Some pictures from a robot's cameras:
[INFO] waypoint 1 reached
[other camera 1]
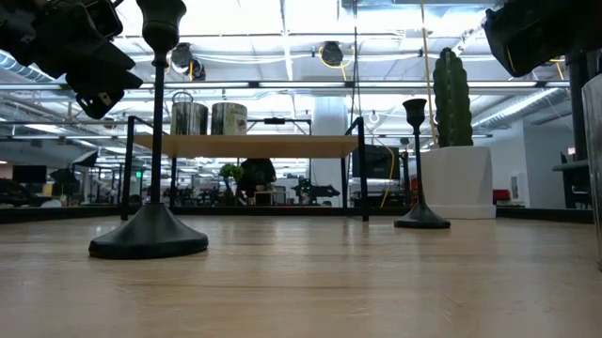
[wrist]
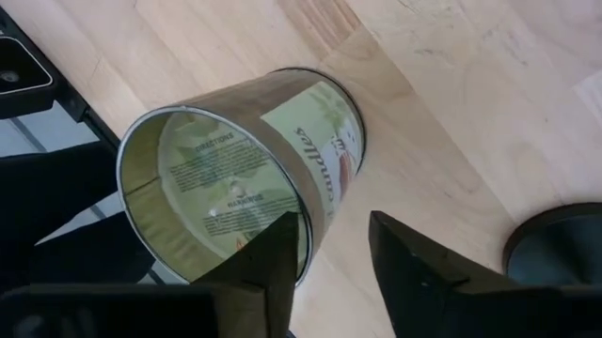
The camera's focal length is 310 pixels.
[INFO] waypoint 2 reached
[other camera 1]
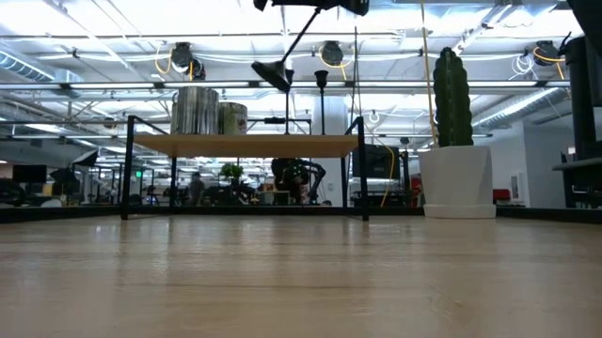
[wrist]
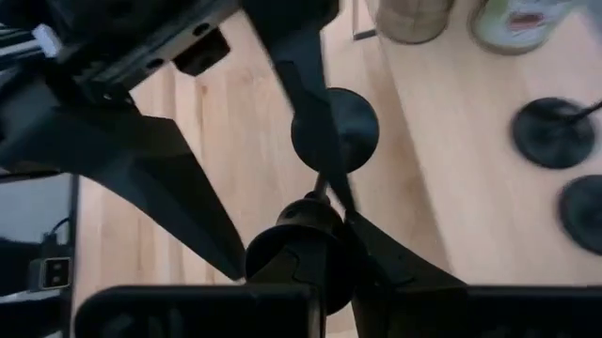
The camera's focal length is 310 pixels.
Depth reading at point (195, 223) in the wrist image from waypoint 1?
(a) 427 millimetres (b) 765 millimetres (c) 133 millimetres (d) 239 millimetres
c
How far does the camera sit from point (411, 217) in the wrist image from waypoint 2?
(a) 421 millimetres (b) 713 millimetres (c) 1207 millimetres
a
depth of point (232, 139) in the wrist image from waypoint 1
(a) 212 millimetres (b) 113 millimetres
b
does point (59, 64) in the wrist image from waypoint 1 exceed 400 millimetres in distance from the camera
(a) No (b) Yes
a
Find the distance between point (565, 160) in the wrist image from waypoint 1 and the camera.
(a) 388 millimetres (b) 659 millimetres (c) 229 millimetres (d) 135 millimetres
d
